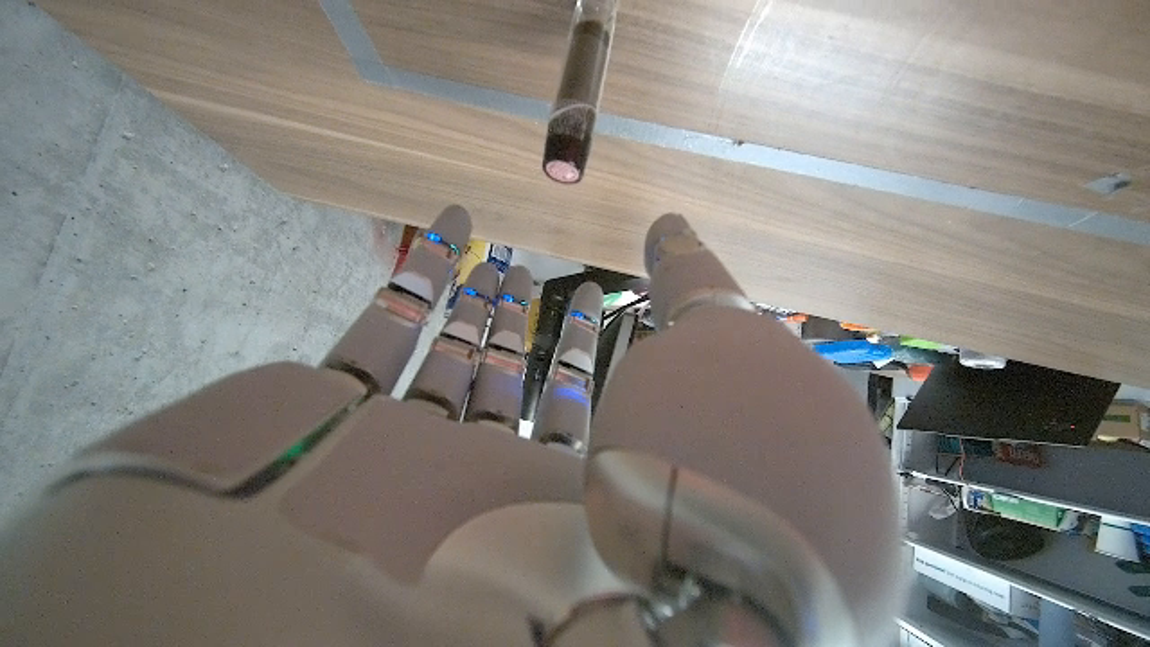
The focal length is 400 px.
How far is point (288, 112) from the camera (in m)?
0.313
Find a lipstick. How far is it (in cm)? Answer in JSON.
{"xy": [579, 90], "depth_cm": 16.0}
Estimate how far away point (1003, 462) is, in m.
1.809
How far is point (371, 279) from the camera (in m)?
0.767
